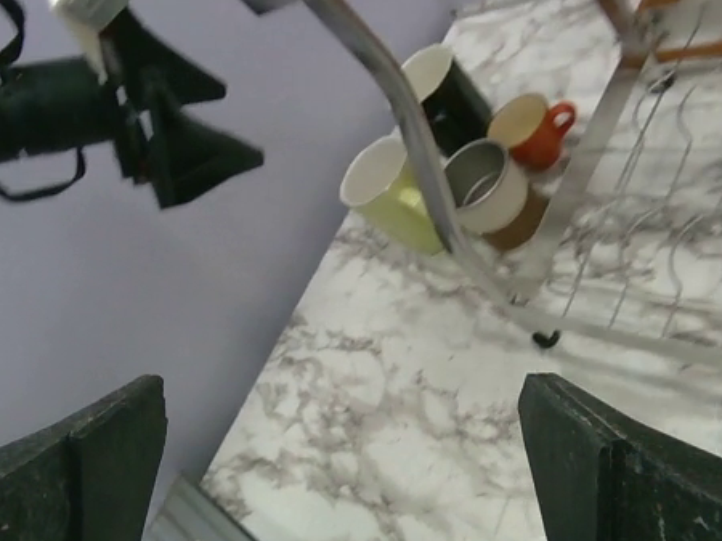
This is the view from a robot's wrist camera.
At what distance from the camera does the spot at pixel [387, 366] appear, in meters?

The camera is 0.628 meters from the spot at pixel [387, 366].

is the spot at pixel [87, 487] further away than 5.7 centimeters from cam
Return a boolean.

True

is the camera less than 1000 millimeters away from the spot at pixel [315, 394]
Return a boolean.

True

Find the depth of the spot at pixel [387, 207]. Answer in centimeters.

Its depth is about 59.7 centimeters.

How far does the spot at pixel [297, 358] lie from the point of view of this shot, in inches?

Looks like 29.0 inches.

